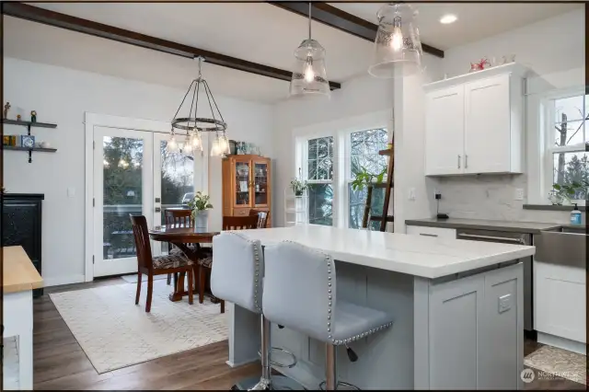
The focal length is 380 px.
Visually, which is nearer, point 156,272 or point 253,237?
point 253,237

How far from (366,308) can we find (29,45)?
430cm

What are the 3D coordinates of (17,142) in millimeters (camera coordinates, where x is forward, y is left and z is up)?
(4242, 3075, 599)

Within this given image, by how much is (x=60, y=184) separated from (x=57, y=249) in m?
0.79

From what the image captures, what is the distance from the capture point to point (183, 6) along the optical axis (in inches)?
121

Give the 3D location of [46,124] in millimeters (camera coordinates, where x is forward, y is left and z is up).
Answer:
(4426, 2877, 827)

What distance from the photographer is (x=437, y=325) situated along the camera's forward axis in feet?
4.50

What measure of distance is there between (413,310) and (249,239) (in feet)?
2.76

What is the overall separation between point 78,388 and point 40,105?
3.64 meters

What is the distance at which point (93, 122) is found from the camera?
15.8ft

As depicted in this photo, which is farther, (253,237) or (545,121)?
(545,121)

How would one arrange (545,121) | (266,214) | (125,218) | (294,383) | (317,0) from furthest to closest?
(125,218) → (266,214) → (545,121) → (317,0) → (294,383)

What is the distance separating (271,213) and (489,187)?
3595mm

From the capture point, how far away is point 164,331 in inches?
118

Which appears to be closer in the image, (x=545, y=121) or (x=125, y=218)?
(x=545, y=121)

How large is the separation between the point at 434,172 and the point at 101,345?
3294 millimetres

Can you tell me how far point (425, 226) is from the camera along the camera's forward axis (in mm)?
3584

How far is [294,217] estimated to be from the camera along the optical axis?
20.1 ft

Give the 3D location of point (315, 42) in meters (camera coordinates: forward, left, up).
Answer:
(2.38, -0.13, 0.96)

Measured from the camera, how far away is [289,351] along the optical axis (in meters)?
2.26

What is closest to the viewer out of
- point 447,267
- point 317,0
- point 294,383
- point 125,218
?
point 447,267

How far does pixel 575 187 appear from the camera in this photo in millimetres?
3195

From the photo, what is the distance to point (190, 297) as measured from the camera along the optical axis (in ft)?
12.5
